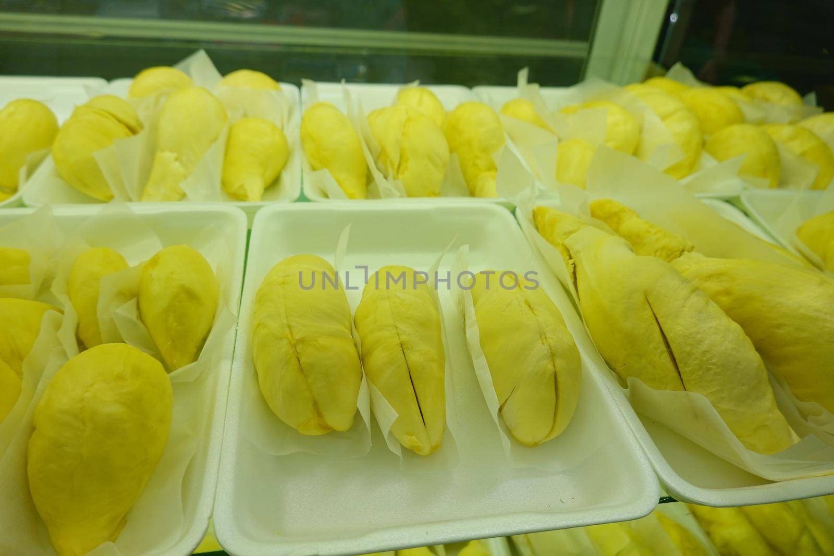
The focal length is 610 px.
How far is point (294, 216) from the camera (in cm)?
38.9
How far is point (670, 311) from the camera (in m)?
0.29
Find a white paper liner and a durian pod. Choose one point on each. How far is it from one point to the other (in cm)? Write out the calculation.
White paper liner: pixel (290, 437), depth ≈ 28.8 cm
Durian pod: pixel (671, 334), depth ≈ 29.2 cm
Gap in the image plane ≈ 18.9 cm
Depth gap = 29.2 − 28.8 = 0.4 cm
Straight-line distance = √(gap in the image plane² + depth gap²) = √(18.9² + 0.4²) = 18.9 cm
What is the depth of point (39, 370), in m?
0.27
